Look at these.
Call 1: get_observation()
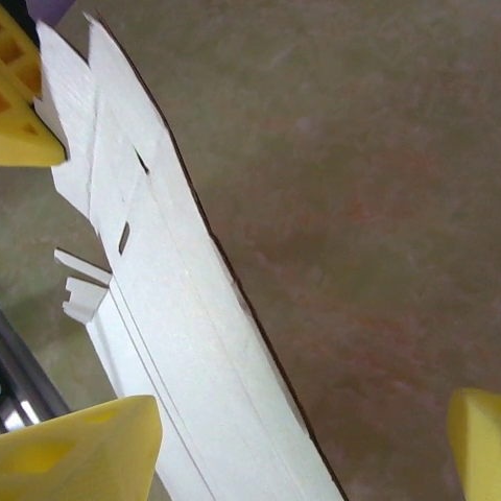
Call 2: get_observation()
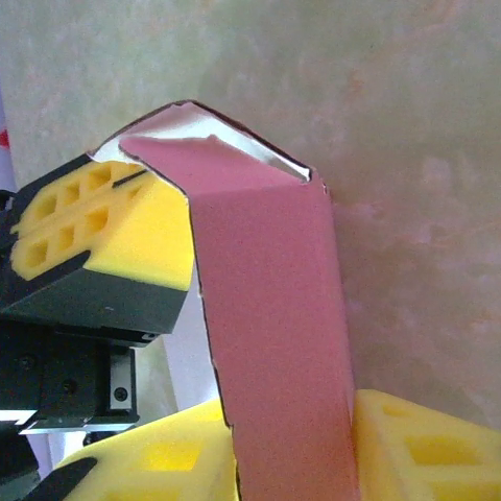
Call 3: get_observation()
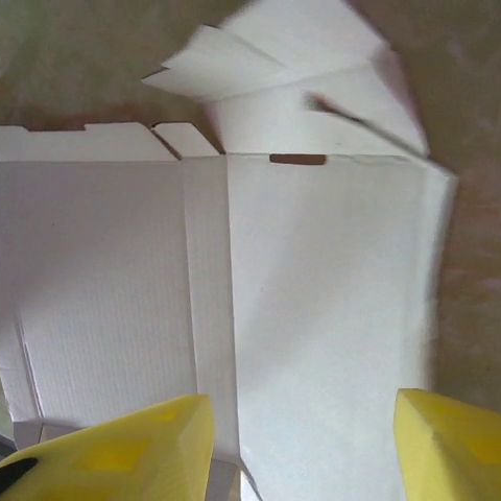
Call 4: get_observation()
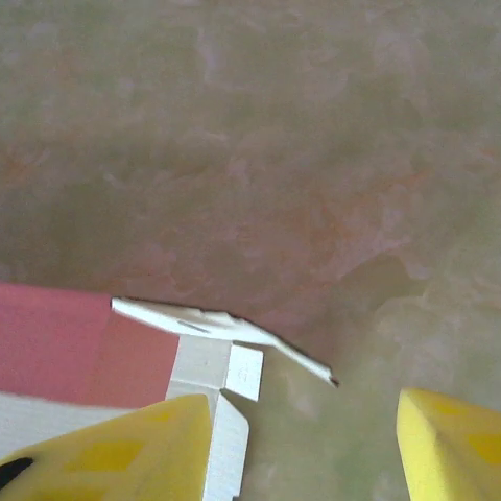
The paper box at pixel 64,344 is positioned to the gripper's left.
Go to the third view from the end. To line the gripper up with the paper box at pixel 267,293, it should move 0.6 cm to the left and 3.7 cm up.
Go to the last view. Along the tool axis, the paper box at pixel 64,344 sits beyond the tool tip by 1.3 cm.
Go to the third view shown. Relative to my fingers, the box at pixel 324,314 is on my right.
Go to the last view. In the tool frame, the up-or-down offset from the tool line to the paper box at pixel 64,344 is 0.8 cm up.
